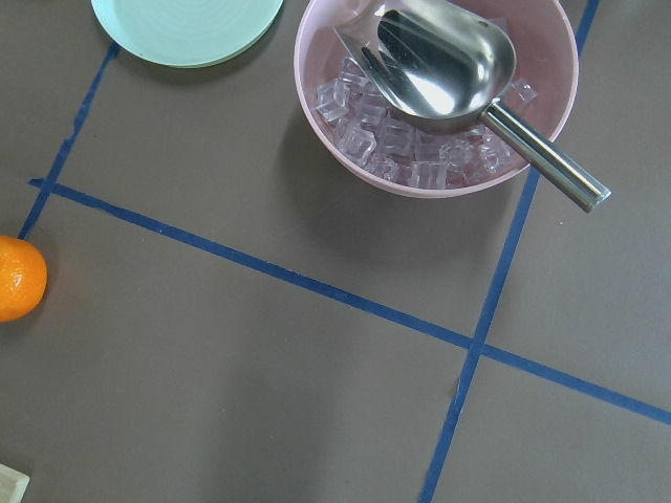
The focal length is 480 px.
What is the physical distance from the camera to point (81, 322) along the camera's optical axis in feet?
1.361

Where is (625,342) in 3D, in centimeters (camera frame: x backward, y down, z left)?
(-40.0, 7.6, -23.9)

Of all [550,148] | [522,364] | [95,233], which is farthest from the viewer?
[95,233]

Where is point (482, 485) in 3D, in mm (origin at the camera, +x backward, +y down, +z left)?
(-386, 188, -116)

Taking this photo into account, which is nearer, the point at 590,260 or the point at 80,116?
the point at 590,260

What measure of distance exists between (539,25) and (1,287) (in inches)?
18.15

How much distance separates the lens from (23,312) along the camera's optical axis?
397 millimetres

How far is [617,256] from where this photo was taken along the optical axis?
16.19 inches

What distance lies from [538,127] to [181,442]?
376mm

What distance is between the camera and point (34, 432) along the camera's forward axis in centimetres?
40.2

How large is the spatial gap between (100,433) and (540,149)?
0.402 meters

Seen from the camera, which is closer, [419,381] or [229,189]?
[419,381]

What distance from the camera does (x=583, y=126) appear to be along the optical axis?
1.409ft

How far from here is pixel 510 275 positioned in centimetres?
41.1

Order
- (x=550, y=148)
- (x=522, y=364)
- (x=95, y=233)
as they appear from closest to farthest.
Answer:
1. (x=550, y=148)
2. (x=522, y=364)
3. (x=95, y=233)

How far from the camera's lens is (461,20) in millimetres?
355

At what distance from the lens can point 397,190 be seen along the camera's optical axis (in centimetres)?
34.7

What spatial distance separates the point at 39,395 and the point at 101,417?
5.7 cm

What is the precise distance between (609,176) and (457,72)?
0.588 ft

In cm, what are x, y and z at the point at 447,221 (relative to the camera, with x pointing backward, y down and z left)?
(-41.9, -2.5, -9.5)

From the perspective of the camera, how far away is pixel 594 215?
16.42 inches

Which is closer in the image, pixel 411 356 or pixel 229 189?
pixel 411 356

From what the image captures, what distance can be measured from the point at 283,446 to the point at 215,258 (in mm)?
167
